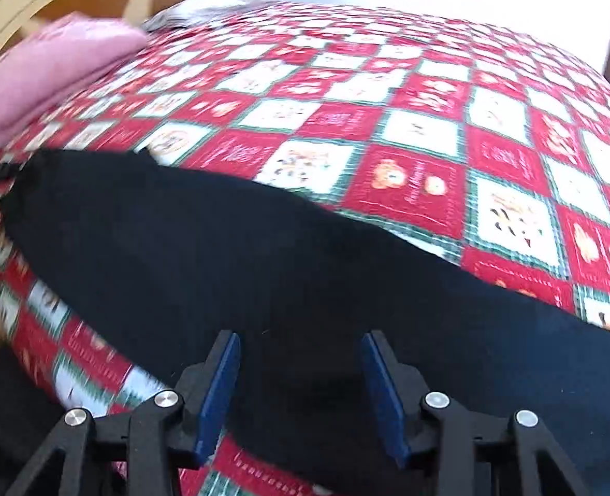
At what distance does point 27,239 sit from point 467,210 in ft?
1.417

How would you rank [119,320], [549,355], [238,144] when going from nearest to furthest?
1. [549,355]
2. [119,320]
3. [238,144]

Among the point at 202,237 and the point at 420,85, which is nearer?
the point at 202,237

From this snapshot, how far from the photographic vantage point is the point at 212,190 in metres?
0.245

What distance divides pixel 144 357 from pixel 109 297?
6.0cm

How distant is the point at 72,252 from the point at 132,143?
16.6 cm

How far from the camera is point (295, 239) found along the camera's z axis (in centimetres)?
20.9

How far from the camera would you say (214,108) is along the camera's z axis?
378 millimetres

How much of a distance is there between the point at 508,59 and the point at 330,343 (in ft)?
2.603

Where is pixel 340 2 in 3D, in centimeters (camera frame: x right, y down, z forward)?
(26.6, -175.6, 177.3)

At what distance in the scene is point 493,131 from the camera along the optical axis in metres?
0.310

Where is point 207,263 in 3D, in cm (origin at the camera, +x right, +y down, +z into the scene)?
(-6.4, 1.0, 20.5)

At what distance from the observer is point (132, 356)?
0.179 meters

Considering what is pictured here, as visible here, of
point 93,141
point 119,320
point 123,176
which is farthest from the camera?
point 93,141

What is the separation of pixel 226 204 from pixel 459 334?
0.182 m

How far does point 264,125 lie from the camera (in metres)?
0.339

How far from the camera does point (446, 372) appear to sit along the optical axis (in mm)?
150

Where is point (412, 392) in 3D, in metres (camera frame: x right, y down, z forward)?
(0.030, 0.039, 0.078)

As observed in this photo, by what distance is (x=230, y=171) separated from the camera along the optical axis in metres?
0.282

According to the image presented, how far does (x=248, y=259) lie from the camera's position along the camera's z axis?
204 mm

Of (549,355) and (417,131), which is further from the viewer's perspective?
(417,131)

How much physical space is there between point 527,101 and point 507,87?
0.149ft

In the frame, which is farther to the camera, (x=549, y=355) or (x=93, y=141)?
(x=93, y=141)
